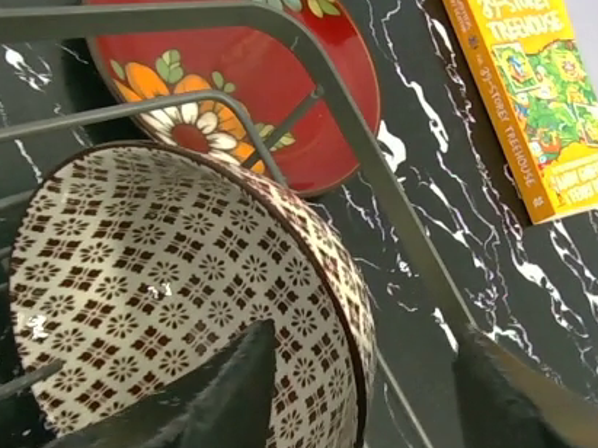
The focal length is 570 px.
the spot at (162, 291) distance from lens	202 mm.
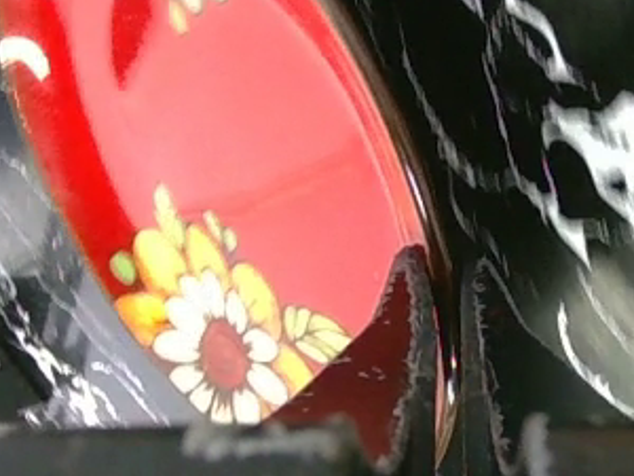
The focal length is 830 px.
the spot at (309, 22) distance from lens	148 mm.
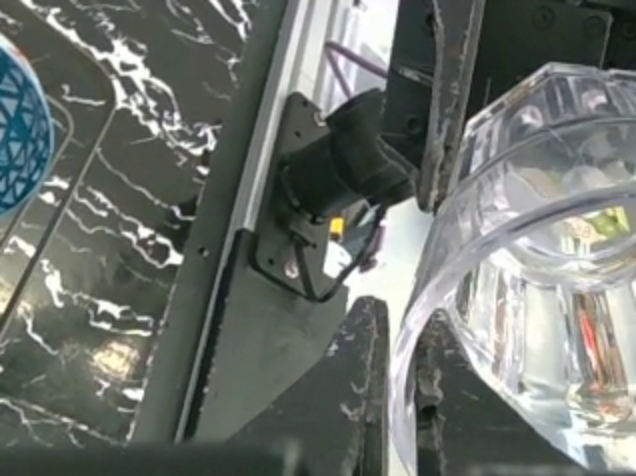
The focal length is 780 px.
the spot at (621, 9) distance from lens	210 mm.
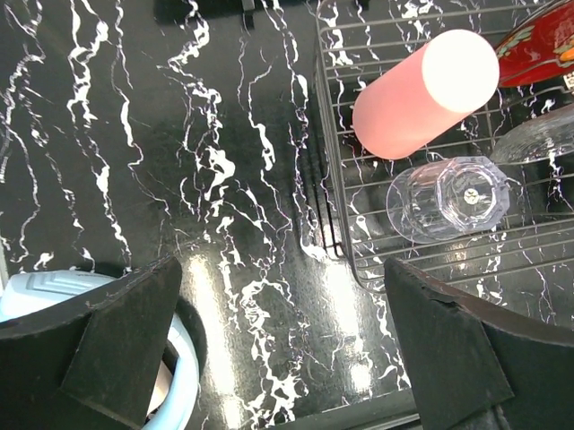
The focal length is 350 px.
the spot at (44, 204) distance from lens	361 mm.
